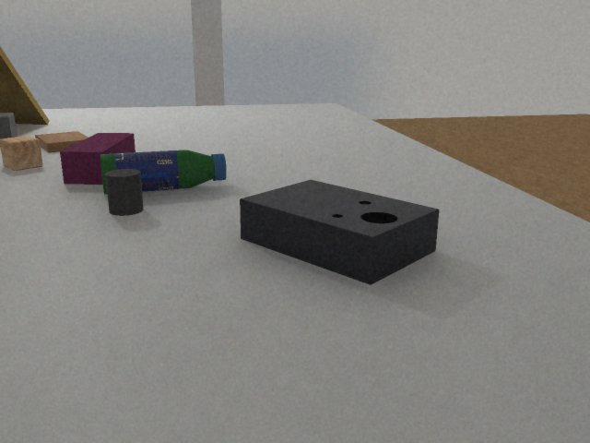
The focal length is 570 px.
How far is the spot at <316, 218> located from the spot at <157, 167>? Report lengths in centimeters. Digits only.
24.9
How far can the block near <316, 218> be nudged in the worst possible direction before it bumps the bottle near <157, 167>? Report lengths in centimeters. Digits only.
13.3
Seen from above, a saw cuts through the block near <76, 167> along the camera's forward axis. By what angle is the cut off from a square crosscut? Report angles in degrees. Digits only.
89
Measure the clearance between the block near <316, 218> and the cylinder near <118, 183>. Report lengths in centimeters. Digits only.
12.7
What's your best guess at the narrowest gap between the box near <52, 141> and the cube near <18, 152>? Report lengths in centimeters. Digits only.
6.1
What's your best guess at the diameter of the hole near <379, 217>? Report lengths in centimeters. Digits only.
2.8
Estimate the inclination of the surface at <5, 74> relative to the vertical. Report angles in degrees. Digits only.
39
